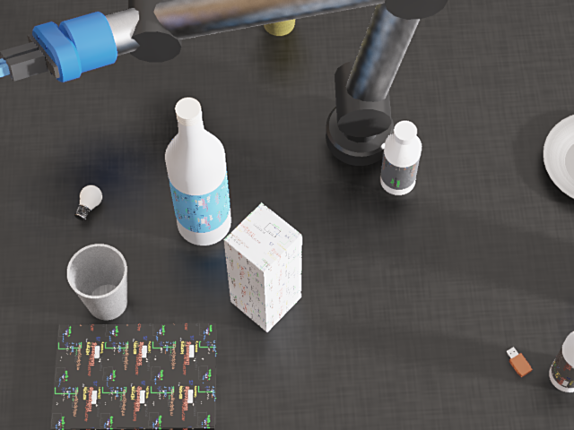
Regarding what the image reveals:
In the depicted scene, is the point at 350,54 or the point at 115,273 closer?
the point at 115,273

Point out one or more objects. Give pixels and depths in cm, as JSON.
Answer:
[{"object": "bulb", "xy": [88, 201], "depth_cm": 173.0}, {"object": "plug", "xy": [518, 362], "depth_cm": 163.9}]

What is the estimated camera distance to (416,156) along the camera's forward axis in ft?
5.511

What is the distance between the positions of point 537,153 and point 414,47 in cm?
25.1

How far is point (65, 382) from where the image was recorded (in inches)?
63.44

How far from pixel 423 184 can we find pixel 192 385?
44.5 centimetres

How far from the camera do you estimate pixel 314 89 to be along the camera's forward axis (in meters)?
1.844

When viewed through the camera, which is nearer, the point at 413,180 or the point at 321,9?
the point at 321,9

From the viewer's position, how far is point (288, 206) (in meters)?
1.755

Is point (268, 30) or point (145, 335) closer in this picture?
point (145, 335)

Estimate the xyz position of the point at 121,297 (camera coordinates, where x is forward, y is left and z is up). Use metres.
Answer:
(1.628, 0.218, -0.109)

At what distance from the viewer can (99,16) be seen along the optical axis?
5.441 feet

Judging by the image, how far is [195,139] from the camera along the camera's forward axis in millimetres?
1513

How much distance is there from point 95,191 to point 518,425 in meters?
0.661

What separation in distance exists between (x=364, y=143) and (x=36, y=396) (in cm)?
57.3

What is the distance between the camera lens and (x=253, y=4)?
1.574 meters

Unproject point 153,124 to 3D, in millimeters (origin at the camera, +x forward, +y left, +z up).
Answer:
(1817, 196, 134)

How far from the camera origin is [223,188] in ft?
5.327
